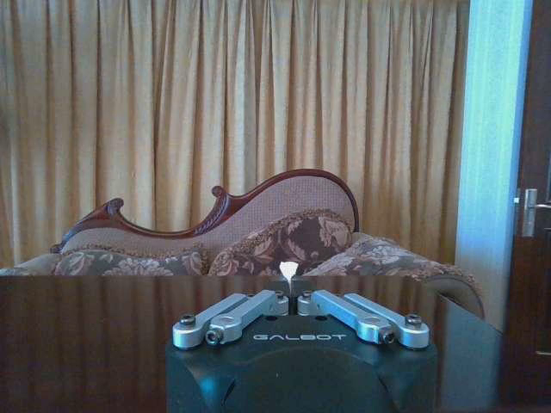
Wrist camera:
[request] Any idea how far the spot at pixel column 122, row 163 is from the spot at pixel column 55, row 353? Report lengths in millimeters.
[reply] 2159
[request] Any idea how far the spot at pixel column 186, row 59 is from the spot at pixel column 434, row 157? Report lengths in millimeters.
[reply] 1974
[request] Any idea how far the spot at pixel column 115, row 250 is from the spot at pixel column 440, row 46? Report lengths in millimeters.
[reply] 2652
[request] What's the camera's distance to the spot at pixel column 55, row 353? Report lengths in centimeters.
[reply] 41.4
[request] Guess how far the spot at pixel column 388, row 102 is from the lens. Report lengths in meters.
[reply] 2.518
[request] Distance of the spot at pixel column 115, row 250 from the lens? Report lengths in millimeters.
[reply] 1670
